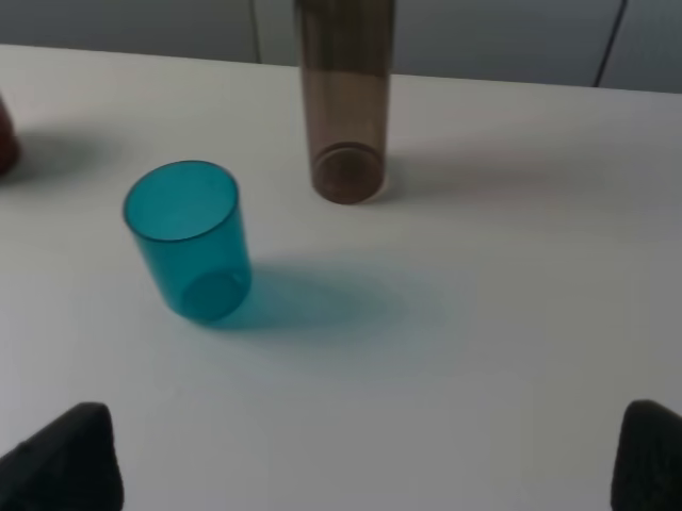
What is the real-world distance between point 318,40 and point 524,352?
23.9 cm

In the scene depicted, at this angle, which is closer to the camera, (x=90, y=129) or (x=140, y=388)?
(x=140, y=388)

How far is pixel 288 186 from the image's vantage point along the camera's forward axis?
0.517m

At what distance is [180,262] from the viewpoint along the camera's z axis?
39.1 cm

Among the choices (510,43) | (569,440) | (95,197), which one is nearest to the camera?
(569,440)

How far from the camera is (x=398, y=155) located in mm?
537

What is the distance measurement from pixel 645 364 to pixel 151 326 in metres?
0.324

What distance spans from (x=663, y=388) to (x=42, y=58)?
1.929ft

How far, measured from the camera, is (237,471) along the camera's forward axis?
382 millimetres

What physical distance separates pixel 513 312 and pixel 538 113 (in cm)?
21.0

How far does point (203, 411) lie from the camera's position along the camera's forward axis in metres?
0.404

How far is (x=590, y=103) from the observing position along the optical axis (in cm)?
57.3

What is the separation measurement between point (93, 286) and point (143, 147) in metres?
0.141

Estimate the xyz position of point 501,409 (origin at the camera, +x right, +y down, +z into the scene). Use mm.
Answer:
(97, 94, 402)

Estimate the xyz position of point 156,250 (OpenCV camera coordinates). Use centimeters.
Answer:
(-11.0, -0.4, 38.3)

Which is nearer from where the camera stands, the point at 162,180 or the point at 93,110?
the point at 162,180

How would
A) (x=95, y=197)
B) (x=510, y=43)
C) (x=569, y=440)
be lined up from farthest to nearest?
(x=510, y=43) → (x=95, y=197) → (x=569, y=440)

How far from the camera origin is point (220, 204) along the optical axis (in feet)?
1.409

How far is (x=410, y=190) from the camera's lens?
0.514 metres

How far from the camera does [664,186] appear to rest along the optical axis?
0.514 metres

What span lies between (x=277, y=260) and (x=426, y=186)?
135mm

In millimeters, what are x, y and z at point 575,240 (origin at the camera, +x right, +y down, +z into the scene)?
(172, -13, 483)
